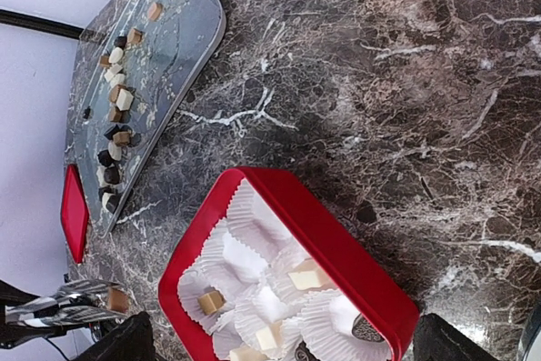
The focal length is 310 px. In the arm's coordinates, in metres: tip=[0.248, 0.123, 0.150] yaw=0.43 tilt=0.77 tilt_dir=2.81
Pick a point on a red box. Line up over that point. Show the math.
Red box: at (346, 262)
Spot straight below the gripper: (398, 258)
Error right in the image: about -0.024 m
Error up in the image: about 0.003 m
Image right, in the arm's axes = (cos(yaw), sin(yaw)) = (cos(0.43), sin(0.43)) = (0.909, 0.417)
Image up, in the arm's axes = (-sin(yaw), cos(yaw)) = (-0.417, 0.909)
Move = error right * image right + error up * image up = -0.024 * (0.909, 0.417) + 0.003 * (-0.417, 0.909) = (-0.023, -0.007) m
Goal = tip + move = (0.248, 0.123) + (-0.023, -0.007) = (0.225, 0.116) m
Distance to move = sqrt((-0.023)^2 + (-0.007)^2) = 0.024 m
Already lined up (within 0.02 m)? 0.024 >= 0.02, so no
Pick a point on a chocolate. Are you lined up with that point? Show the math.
Chocolate: at (305, 359)
Spot straight below the gripper: (398, 258)
Error right in the image: about -0.067 m
Error up in the image: about -0.091 m
Image right, in the arm's axes = (cos(yaw), sin(yaw)) = (cos(0.43), sin(0.43)) = (0.909, 0.417)
Image up, in the arm's axes = (-sin(yaw), cos(yaw)) = (-0.417, 0.909)
Move = error right * image right + error up * image up = -0.067 * (0.909, 0.417) + (-0.091) * (-0.417, 0.909) = (-0.023, -0.111) m
Goal = tip + move = (0.248, 0.123) + (-0.023, -0.111) = (0.225, 0.012) m
Distance to move = sqrt((-0.023)^2 + (-0.111)^2) = 0.113 m
Lined up (within 0.02 m)? 0.113 >= 0.02, so no
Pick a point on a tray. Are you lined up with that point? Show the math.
Tray: at (162, 66)
Spot straight below the gripper: (398, 258)
Error right in the image: about -0.297 m
Error up in the image: about 0.222 m
Image right, in the arm's axes = (cos(yaw), sin(yaw)) = (cos(0.43), sin(0.43)) = (0.909, 0.417)
Image up, in the arm's axes = (-sin(yaw), cos(yaw)) = (-0.417, 0.909)
Move = error right * image right + error up * image up = -0.297 * (0.909, 0.417) + 0.222 * (-0.417, 0.909) = (-0.363, 0.078) m
Goal = tip + move = (0.248, 0.123) + (-0.363, 0.078) = (-0.115, 0.201) m
Distance to move = sqrt((-0.363)^2 + 0.078^2) = 0.371 m
Lined up (within 0.02 m)? 0.371 >= 0.02, so no
